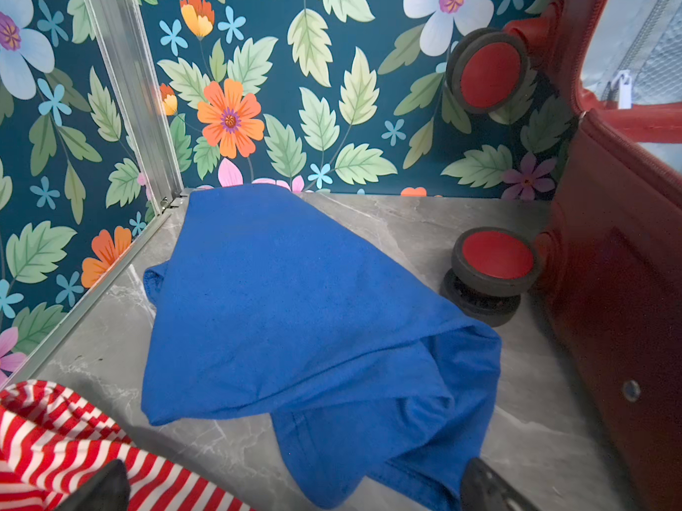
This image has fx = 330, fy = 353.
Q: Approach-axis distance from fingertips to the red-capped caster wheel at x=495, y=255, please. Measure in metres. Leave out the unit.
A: 0.15
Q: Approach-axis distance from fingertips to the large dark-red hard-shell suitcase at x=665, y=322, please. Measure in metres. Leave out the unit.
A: 0.05
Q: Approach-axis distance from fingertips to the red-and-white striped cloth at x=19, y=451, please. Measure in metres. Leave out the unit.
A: 0.05
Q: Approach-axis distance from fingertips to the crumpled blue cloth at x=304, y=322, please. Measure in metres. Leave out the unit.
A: 0.14
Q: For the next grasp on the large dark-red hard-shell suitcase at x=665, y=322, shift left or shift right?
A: right
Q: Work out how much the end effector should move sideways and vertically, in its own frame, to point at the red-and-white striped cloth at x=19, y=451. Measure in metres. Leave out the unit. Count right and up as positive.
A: (-0.13, -0.05)
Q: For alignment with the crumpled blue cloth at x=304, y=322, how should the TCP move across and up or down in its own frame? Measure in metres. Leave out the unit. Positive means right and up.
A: (0.01, -0.04)
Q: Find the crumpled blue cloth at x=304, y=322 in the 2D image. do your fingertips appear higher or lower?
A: Lower
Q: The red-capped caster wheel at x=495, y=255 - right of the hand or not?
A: Yep
